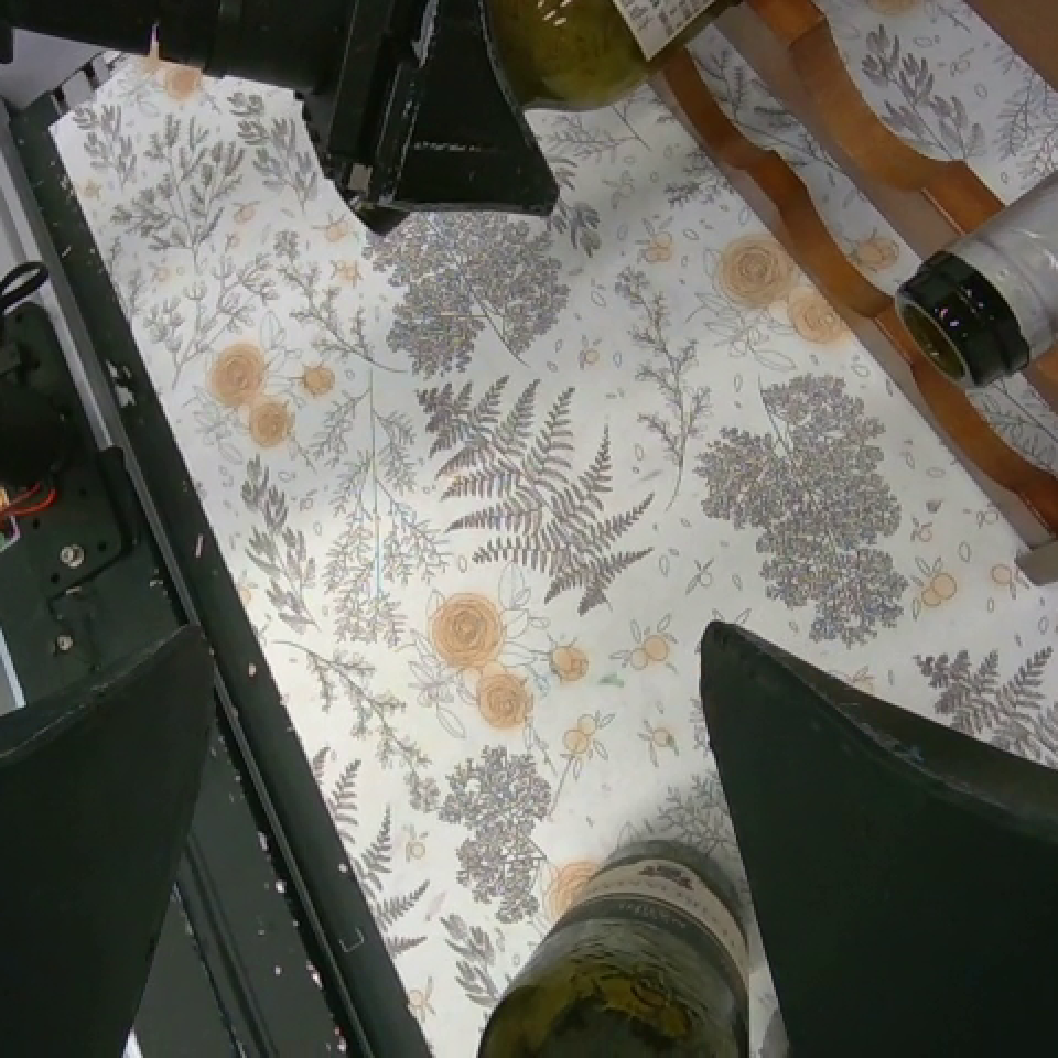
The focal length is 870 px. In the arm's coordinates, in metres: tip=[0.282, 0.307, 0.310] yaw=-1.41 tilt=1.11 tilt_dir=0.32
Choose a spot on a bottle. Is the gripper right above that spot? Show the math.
Bottle: at (990, 303)
Going straight down, the gripper lands at: (644, 699)
Offset right in the picture ~ 0.099 m
Offset up in the picture ~ 0.065 m
Picture right, in the arm's axes = (cos(yaw), sin(yaw)) = (cos(-1.41), sin(-1.41)) = (0.160, -0.987)
Picture up, in the arm's axes = (-sin(yaw), cos(yaw)) = (0.987, 0.160)
Move = offset right * picture right + offset up * picture up = 0.099 * (0.160, -0.987) + 0.065 * (0.987, 0.160) = (0.080, -0.087) m
New position = tip + move = (0.282, 0.307) + (0.080, -0.087) = (0.362, 0.220) m
Length of the move = sqrt(0.080**2 + (-0.087)**2) = 0.118 m
Lined up (within 0.02 m)? 0.118 >= 0.02, so no
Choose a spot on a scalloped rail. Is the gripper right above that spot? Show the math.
Scalloped rail: at (1034, 501)
Going straight down, the gripper lands at: (644, 699)
Offset right in the picture ~ 0.167 m
Offset up in the picture ~ 0.074 m
Picture right, in the arm's axes = (cos(yaw), sin(yaw)) = (cos(-1.41), sin(-1.41)) = (0.160, -0.987)
Picture up, in the arm's axes = (-sin(yaw), cos(yaw)) = (0.987, 0.160)
Move = offset right * picture right + offset up * picture up = 0.167 * (0.160, -0.987) + 0.074 * (0.987, 0.160) = (0.100, -0.153) m
New position = tip + move = (0.282, 0.307) + (0.100, -0.153) = (0.382, 0.154) m
Length of the move = sqrt(0.100**2 + (-0.153)**2) = 0.183 m
Lined up (within 0.02 m)? 0.183 >= 0.02, so no
